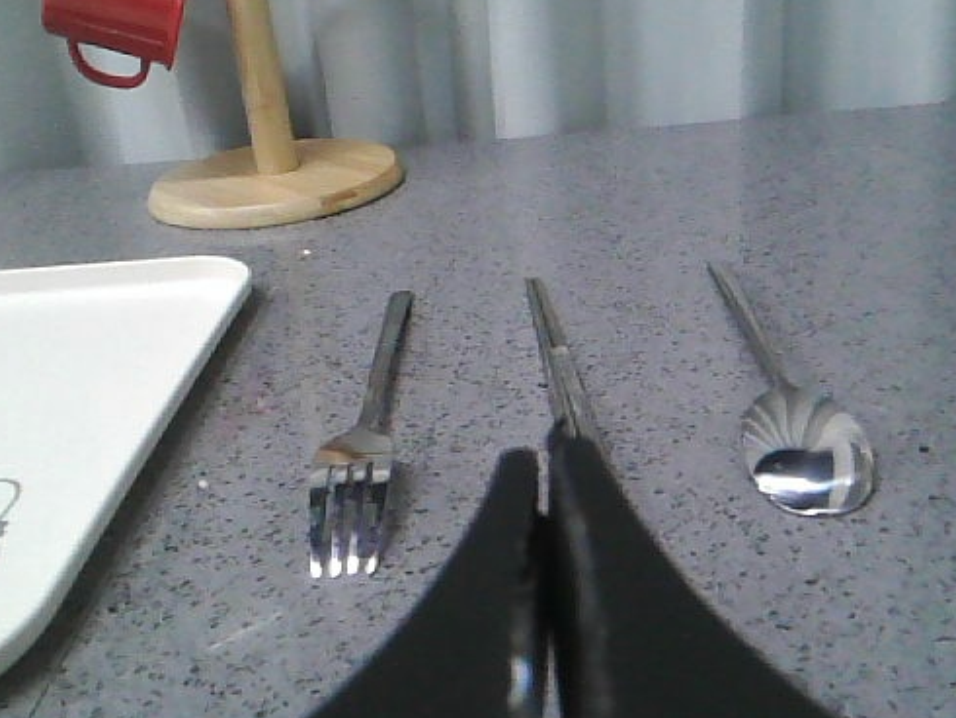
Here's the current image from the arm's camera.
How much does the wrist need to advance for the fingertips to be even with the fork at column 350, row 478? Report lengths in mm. 146 mm
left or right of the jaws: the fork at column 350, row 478 left
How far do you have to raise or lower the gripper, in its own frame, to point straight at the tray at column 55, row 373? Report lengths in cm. down by 11 cm
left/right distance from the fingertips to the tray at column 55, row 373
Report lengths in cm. left by 19 cm
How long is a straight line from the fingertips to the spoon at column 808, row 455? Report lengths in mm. 195 mm
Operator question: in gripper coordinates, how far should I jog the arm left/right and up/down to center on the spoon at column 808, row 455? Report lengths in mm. right by 79 mm / down by 89 mm
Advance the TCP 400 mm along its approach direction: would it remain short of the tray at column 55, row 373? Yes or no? no
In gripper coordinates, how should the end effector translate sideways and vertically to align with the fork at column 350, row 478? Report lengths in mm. left by 58 mm / down by 92 mm
